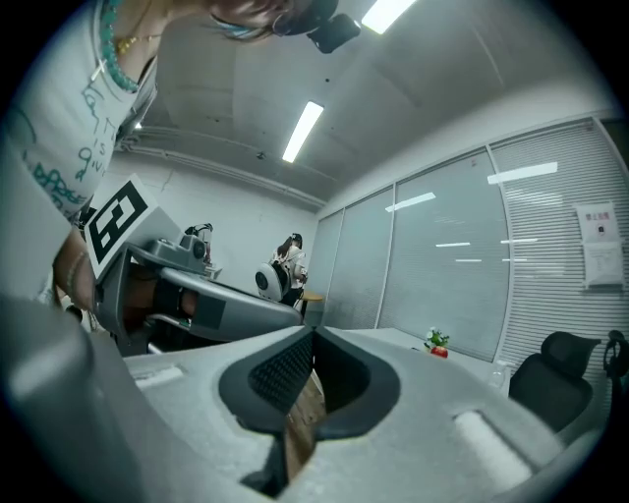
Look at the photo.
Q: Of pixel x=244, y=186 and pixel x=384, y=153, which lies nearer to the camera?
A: pixel x=384, y=153
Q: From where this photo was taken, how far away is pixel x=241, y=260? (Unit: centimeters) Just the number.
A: 308
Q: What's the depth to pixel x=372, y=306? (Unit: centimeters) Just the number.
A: 158
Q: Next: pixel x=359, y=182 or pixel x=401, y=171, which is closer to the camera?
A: pixel x=401, y=171
